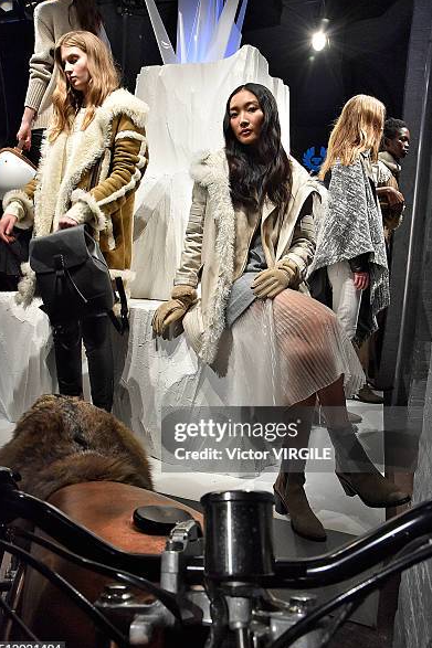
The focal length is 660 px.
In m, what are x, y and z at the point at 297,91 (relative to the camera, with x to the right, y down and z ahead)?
(0.16, -0.46, 1.30)

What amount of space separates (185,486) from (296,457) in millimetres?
232

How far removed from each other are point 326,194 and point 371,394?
0.41 meters

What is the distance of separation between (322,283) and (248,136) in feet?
1.13

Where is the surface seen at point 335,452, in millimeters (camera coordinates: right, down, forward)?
(232, 249, 1272)

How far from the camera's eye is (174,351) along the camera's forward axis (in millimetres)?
1456

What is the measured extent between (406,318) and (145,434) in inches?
23.7

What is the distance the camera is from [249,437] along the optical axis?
51.5 inches

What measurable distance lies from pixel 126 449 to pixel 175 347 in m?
0.35

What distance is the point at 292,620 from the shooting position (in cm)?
41

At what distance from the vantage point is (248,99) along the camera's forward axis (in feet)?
4.47

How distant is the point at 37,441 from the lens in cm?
112

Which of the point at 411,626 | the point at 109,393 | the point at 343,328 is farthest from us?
the point at 109,393

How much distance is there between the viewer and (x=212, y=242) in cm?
139

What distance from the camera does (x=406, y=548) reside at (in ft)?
1.46

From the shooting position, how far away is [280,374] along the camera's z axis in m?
1.31

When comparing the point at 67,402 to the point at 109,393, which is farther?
the point at 109,393

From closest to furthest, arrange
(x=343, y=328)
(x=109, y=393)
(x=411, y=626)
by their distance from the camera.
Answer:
(x=411, y=626), (x=343, y=328), (x=109, y=393)

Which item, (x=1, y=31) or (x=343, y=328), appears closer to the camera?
(x=343, y=328)

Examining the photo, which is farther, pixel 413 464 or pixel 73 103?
pixel 73 103

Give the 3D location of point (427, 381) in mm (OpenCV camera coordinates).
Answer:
(402, 110, 1251)

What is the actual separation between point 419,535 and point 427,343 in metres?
0.93

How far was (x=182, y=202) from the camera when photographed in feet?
4.97
